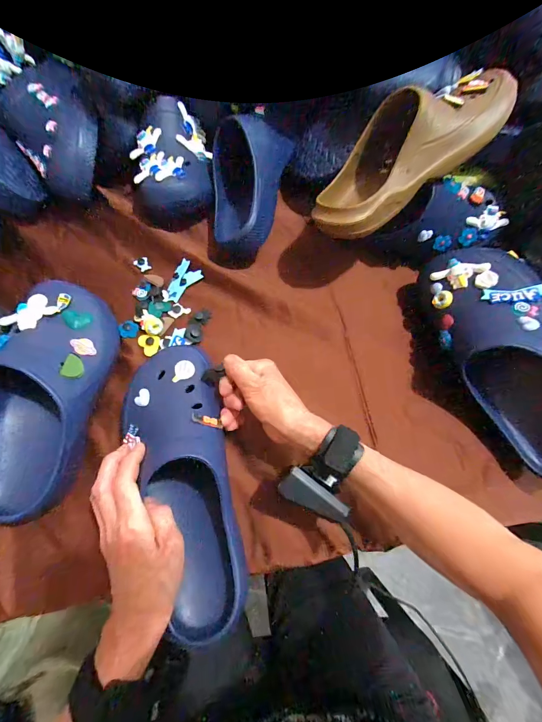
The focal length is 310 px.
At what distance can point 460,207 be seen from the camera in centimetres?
44.8

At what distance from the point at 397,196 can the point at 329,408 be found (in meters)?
0.278

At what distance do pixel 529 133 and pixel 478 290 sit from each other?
0.242 metres

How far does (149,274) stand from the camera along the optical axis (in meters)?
0.469

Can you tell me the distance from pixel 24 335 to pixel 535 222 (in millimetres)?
665

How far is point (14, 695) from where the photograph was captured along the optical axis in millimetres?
642

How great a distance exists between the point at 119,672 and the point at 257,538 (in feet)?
0.509

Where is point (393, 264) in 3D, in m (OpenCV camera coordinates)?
(0.191, -0.150, 0.490)

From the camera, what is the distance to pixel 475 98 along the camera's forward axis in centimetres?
38.0

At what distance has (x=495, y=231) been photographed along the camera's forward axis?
457mm

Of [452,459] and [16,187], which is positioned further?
[16,187]

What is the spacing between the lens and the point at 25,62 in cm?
48.1

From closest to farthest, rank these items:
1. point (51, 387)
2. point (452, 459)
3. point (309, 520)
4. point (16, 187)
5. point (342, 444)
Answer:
point (342, 444) → point (51, 387) → point (309, 520) → point (452, 459) → point (16, 187)

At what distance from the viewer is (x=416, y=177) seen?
0.379 metres

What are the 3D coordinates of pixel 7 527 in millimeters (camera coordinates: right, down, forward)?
(-276, 174, 329)

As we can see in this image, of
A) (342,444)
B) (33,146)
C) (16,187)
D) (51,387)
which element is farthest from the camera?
(33,146)

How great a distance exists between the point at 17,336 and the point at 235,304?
0.878 feet

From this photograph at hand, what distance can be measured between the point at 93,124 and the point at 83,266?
7.77 inches

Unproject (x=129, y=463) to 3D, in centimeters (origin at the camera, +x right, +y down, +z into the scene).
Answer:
(-13.1, 9.6, 29.3)

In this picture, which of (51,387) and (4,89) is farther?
(4,89)

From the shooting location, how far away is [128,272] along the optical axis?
50.3 cm

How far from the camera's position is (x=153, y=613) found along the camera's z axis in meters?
0.261

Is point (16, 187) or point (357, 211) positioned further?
point (16, 187)
